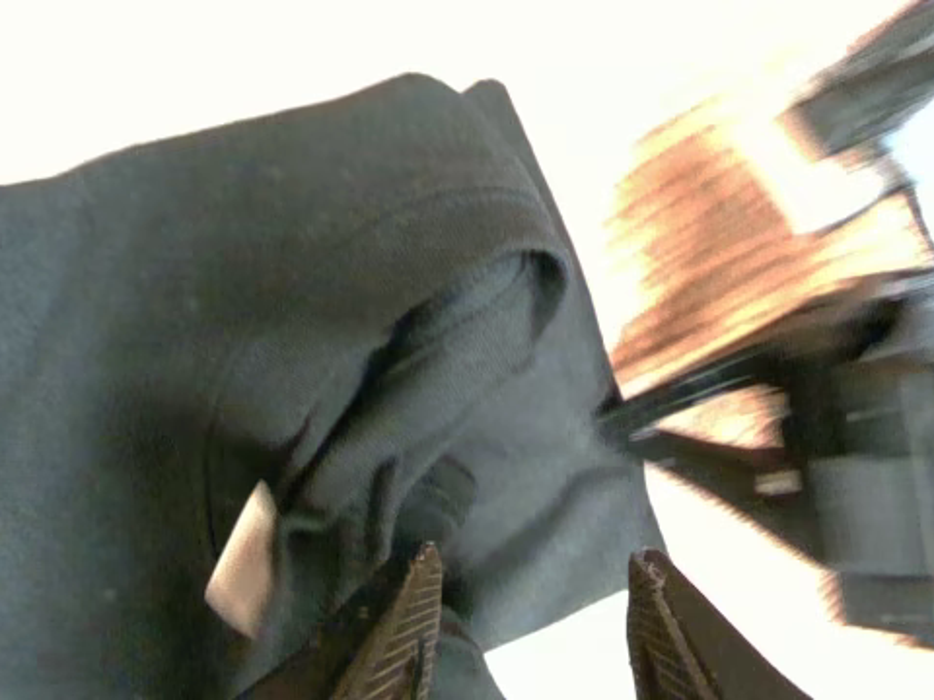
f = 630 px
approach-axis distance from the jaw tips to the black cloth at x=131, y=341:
9.3 centimetres
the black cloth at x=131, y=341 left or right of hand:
Left
